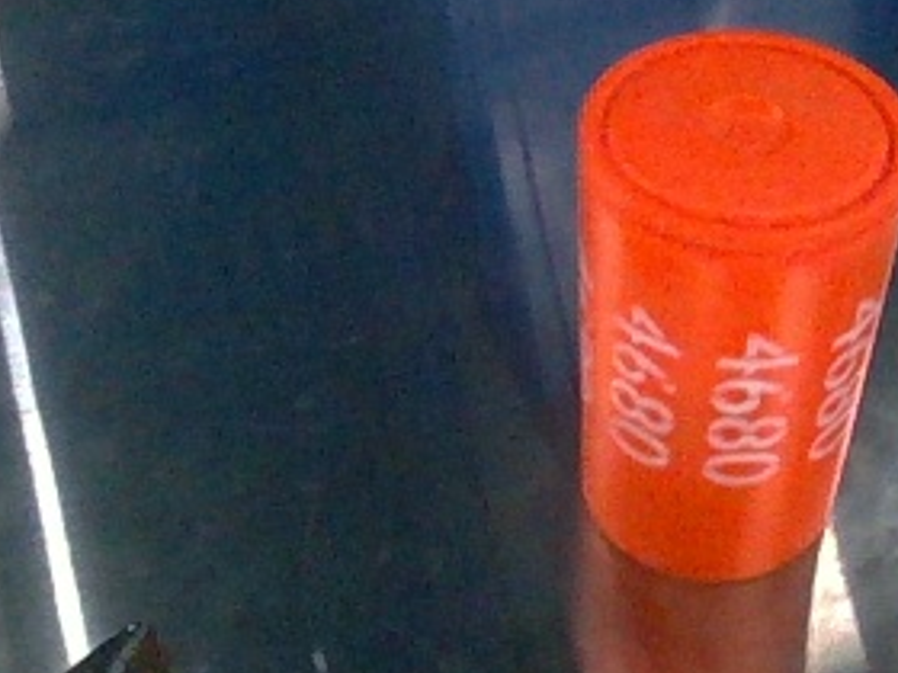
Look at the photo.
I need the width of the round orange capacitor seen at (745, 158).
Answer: approx. 4.5 cm
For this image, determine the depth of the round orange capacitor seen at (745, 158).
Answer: approx. 18.1 cm
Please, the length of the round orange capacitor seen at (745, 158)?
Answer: approx. 9.2 cm
